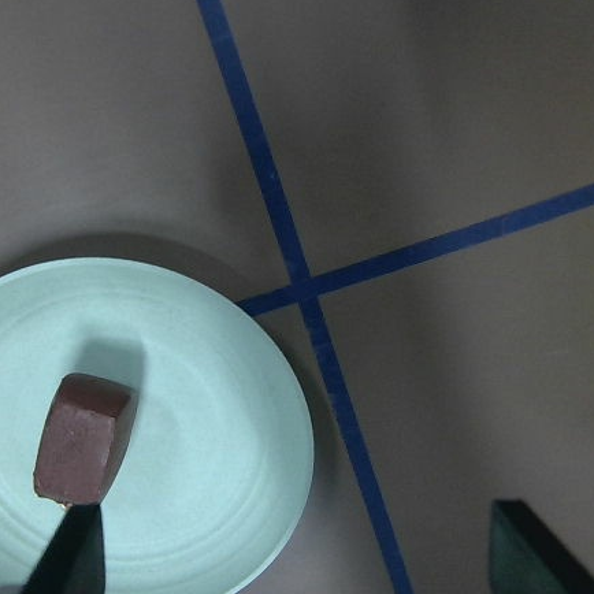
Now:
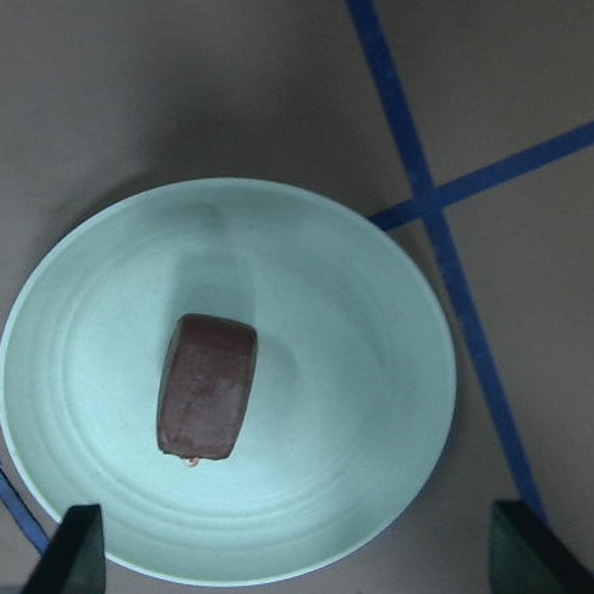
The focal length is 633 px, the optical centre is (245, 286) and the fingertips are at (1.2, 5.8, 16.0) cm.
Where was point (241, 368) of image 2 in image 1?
[109, 427]
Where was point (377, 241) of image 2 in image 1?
[247, 323]
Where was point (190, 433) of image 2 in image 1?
[62, 481]
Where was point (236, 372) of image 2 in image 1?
[104, 430]
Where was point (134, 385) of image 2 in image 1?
[32, 430]
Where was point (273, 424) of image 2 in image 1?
[155, 478]
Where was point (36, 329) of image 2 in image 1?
out of view
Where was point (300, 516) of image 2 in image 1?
[177, 565]
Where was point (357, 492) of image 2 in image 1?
[230, 547]
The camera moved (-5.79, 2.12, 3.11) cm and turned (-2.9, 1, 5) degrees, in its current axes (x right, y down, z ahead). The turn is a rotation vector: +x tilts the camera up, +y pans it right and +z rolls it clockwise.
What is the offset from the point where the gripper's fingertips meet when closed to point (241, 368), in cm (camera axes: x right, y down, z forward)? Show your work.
In image 1: (109, 427)
Lens distortion: small
With the camera's turn undone = (109, 427) rotated by (2.9, -1, -5) degrees = (110, 406)
Disparity in x = 110 - 241 = -131 px
Pixels from centre = 110 - 245 = -135 px
Depth = (focal length * move right - pixels from centre * move ahead) / disparity = (633 * (-5.79) - (-135) * 3.11) / (-131) = (-3665.07 - (-419.85)) / (-131) = -3245.22 / (-131) = 24.8 cm
Right of the camera = (x - centre x) * depth / focal length = (241 - 245) * 24.8 / 633 = -0.2 cm
Down from the camera = (y - centre y) * depth / focal length = (368 - 286) * 24.8 / 633 = 3.2 cm
Offset = (right, down, depth) - fingertips = (-0.2, 3.2, 24.8) - (1.2, 5.8, 16.0) = (-1.4, -2.6, 8.8) cm
Between the fingers? no
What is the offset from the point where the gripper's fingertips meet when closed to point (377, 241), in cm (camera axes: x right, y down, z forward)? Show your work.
In image 1: (247, 323)
Lens distortion: small
With the camera's turn undone = (247, 323) rotated by (2.9, -1, -5) degrees = (238, 291)
Disparity in x = 238 - 377 = -139 px
Pixels from centre = 238 - 245 = -7 px
Depth = (focal length * move right - pixels from centre * move ahead) / disparity = (633 * (-5.79) - (-7) * 3.11) / (-139) = (-3665.07 - (-21.77)) / (-139) = -3643.3 / (-139) = 26.2 cm
Right of the camera = (x - centre x) * depth / focal length = (377 - 245) * 26.2 / 633 = 5.5 cm
Down from the camera = (y - centre y) * depth / focal length = (241 - 286) * 26.2 / 633 = -1.9 cm
Offset = (right, down, depth) - fingertips = (5.5, -1.9, 26.2) - (1.2, 5.8, 16.0) = (4.3, -7.7, 10.2) cm
Between the fingers? no
